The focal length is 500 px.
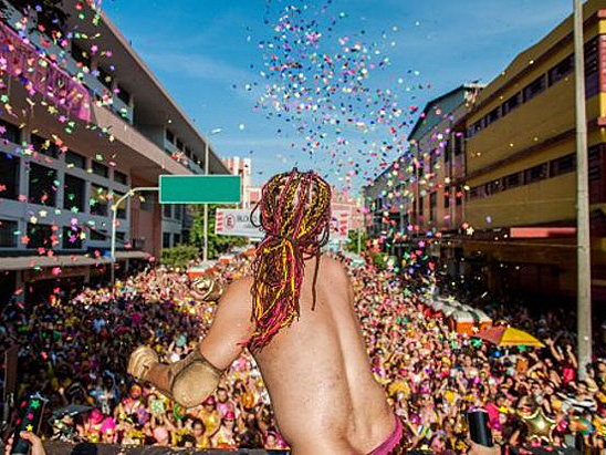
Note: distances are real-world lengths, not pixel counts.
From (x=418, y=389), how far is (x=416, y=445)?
2.03 m

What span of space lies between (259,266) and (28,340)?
11298mm

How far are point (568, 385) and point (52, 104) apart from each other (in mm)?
16549

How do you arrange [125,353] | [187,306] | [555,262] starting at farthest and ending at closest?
[555,262], [187,306], [125,353]

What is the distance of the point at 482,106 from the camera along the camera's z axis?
26846 mm

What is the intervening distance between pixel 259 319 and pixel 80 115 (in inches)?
732

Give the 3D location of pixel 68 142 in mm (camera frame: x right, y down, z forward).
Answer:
(-10867, -3936, 22731)

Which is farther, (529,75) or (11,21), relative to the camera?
(529,75)

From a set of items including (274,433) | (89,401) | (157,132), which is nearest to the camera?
(274,433)

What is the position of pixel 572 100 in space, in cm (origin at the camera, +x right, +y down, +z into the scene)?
(953, -451, 1790)

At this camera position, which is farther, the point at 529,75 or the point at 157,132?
the point at 157,132

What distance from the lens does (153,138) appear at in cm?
3904

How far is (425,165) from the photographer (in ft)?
118

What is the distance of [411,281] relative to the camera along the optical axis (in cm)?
2459

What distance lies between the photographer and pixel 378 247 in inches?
1933

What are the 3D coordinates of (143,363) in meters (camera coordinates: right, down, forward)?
(-0.67, 0.57, 2.07)

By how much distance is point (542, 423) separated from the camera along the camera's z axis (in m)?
6.33

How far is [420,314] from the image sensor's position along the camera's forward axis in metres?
16.0

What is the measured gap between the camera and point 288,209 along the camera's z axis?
1996 millimetres

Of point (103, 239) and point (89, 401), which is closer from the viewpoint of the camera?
point (89, 401)

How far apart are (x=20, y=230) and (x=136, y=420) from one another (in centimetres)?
1503

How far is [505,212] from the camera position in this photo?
2418cm

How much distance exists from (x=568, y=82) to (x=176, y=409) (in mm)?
17657
